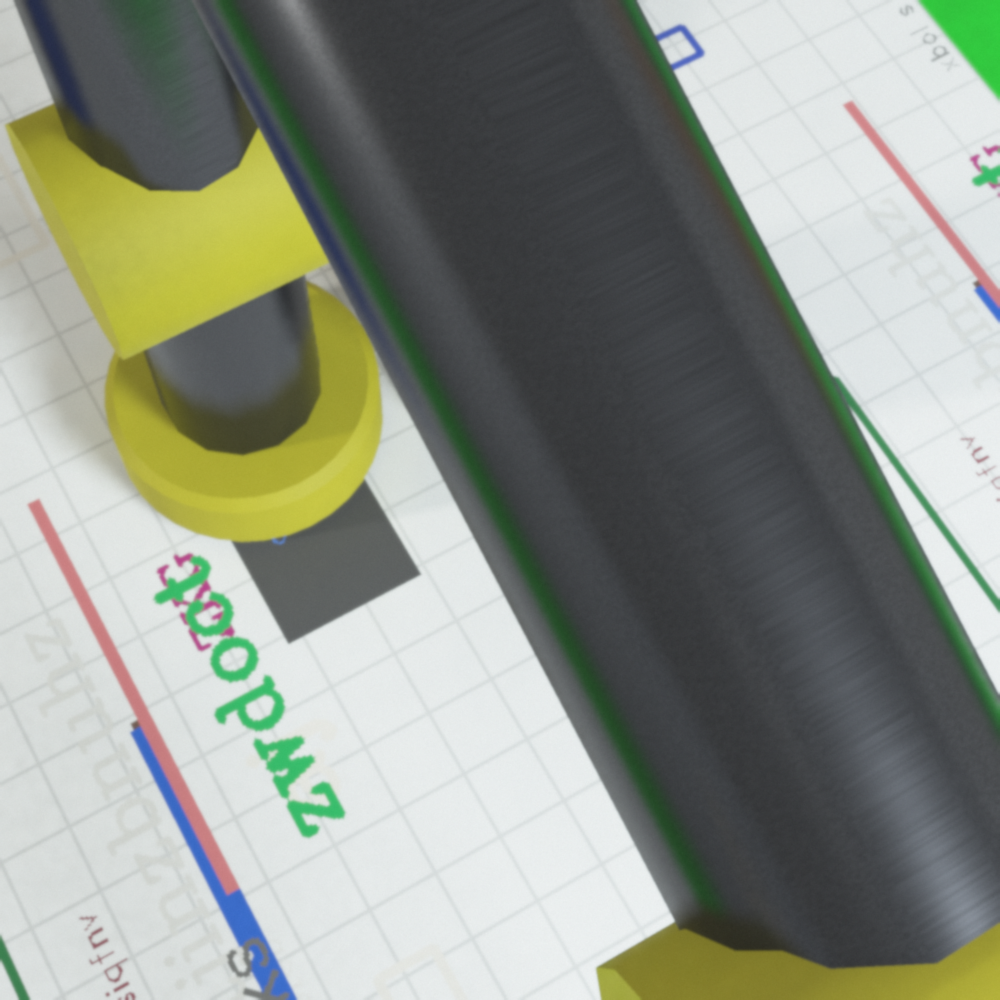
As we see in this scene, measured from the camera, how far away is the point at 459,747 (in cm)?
66.6

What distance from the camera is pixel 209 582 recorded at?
69.0 centimetres

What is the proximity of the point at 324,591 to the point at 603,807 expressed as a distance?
0.131 metres

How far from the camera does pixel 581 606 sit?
26.0 cm

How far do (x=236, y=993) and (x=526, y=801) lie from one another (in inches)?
4.72

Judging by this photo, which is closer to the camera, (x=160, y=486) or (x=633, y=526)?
(x=633, y=526)

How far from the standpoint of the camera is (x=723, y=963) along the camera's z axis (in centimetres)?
26.2

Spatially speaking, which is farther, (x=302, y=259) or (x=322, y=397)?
(x=322, y=397)

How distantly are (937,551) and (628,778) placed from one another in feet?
1.496

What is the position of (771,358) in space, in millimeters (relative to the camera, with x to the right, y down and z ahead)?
(38, -20, 260)

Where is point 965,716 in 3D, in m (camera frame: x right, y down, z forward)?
(0.066, 0.031, 0.262)

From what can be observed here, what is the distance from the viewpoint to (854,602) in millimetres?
255

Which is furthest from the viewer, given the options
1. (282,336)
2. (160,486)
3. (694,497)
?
(160,486)

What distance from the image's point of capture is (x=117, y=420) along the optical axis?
67.8 cm

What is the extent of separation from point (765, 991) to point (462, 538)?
0.450 metres

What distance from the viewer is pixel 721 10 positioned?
800 mm

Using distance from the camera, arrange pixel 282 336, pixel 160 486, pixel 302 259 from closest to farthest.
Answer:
pixel 302 259 < pixel 282 336 < pixel 160 486

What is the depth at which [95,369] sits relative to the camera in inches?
28.58

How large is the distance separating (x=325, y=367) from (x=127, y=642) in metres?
0.125

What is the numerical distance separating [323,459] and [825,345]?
0.683 ft

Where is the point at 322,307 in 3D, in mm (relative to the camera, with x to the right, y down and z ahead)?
(-67, -73, 698)

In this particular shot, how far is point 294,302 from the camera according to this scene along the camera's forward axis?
610 millimetres
